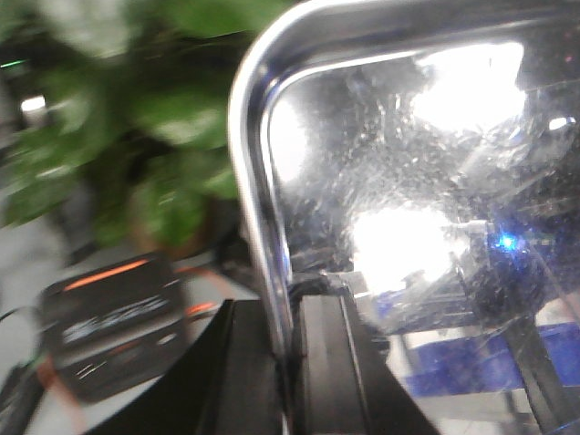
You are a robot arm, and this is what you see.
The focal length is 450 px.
camera to the spot at 429,91 distance pls
Answer in centimeters.
13.7

If you stretched a string from the tray near 408,181 straight to the spot at 429,91, how long would it be (centimeters)?
2.8

The spot at 294,125 is how far from the spot at 376,417 (centimeters)?
8.5

Is the spot at 376,417 or the spot at 318,233 the nearer one?
spot at 376,417

Tell me the distance from the camera to the tray near 408,181. Answer in centimeters.
13.8

